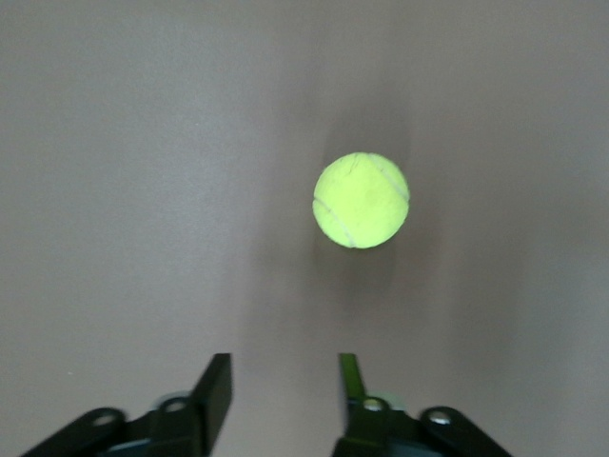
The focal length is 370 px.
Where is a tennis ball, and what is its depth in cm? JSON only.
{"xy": [360, 195], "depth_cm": 23.7}
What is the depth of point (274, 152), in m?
0.278
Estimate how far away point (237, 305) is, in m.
0.285
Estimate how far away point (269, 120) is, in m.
0.275
